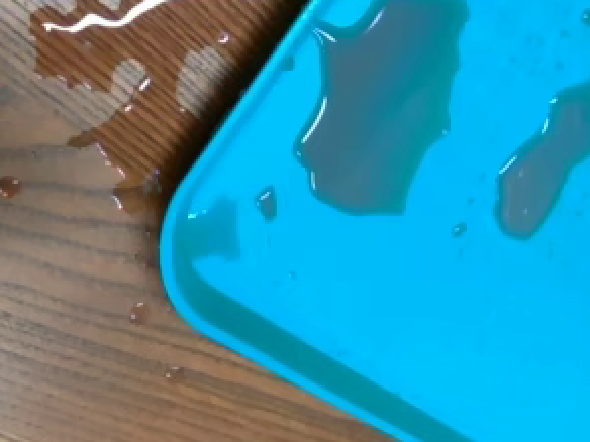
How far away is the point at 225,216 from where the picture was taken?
257 millimetres

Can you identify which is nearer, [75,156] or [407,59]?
[75,156]

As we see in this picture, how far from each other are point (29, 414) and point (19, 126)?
121 millimetres

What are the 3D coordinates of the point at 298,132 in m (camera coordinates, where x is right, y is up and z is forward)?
(0.000, 0.034, 0.258)

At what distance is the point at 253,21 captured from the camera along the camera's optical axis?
0.775ft

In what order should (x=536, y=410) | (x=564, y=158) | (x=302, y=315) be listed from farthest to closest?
(x=536, y=410)
(x=564, y=158)
(x=302, y=315)

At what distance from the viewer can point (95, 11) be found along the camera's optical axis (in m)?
0.211

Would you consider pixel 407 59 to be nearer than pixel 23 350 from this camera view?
No

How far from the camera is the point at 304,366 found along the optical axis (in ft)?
0.953

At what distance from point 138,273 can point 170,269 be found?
1.6 cm

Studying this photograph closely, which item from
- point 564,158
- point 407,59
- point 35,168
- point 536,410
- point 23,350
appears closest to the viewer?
point 35,168

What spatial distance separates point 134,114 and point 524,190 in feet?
0.605

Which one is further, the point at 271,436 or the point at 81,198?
the point at 271,436

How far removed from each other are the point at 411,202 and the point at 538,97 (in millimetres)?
69

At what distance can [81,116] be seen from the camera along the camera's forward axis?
8.69 inches

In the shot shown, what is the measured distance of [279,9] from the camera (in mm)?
239

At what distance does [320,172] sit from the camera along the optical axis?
0.269 m

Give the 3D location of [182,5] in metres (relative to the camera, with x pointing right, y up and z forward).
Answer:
(-0.038, 0.073, 0.223)

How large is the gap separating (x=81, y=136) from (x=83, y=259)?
0.157ft

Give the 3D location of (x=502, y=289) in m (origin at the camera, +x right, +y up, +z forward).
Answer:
(0.098, -0.034, 0.340)

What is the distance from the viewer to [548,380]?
383 mm

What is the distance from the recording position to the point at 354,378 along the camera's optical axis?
316mm

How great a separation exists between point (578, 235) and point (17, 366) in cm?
27.1
